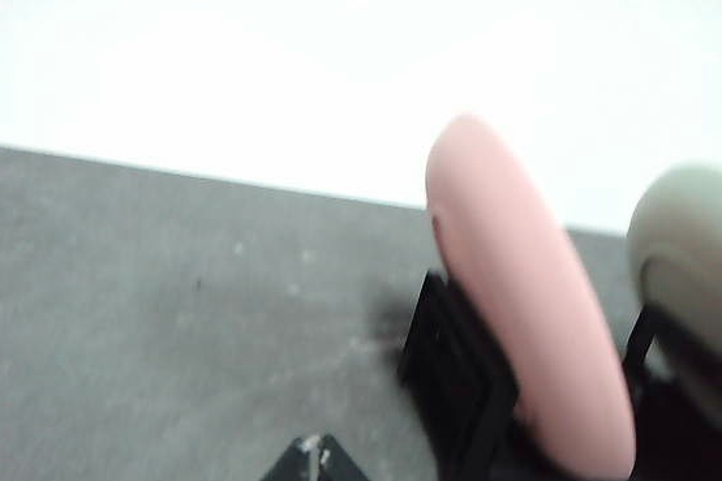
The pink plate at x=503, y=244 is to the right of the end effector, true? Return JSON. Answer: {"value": true}
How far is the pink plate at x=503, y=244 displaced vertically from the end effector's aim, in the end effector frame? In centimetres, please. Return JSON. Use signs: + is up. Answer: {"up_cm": 1.2}
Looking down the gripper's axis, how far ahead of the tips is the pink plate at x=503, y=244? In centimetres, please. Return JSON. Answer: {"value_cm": 13.5}
